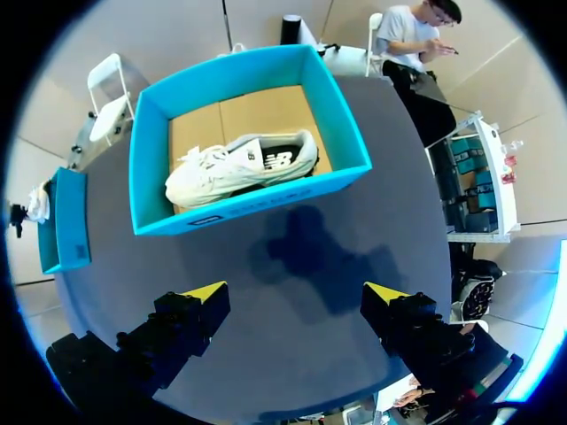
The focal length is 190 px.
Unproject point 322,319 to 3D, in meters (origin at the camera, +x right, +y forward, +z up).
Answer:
(0.059, 0.363, -0.222)

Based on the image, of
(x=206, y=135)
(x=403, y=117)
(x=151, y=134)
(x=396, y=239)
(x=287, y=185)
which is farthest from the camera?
(x=403, y=117)

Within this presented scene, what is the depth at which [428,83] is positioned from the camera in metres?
0.70

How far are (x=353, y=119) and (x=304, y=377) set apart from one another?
57.0 centimetres

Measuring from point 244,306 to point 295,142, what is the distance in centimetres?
33.6

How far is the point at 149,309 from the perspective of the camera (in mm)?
317

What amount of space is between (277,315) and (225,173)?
295 mm

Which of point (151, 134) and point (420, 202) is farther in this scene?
point (420, 202)

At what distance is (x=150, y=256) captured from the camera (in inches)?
12.99

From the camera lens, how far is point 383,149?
40.9 cm

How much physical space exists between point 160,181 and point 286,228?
28.3cm

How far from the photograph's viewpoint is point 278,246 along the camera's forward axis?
36.4 centimetres

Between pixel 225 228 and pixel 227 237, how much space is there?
18 millimetres

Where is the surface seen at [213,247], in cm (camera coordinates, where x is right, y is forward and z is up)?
(-16.7, 35.0, -6.0)

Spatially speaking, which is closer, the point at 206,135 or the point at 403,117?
the point at 206,135

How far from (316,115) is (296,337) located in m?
0.50

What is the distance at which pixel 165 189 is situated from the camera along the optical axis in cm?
31.9

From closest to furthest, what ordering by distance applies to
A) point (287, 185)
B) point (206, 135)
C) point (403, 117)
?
1. point (287, 185)
2. point (206, 135)
3. point (403, 117)

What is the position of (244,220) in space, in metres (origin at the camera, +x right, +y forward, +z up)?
(-0.101, 0.361, -0.004)

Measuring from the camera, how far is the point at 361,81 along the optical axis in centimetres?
42.4

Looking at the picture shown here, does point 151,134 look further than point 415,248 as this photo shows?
No

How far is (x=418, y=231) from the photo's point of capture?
40.4cm

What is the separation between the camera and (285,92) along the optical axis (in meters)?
0.39
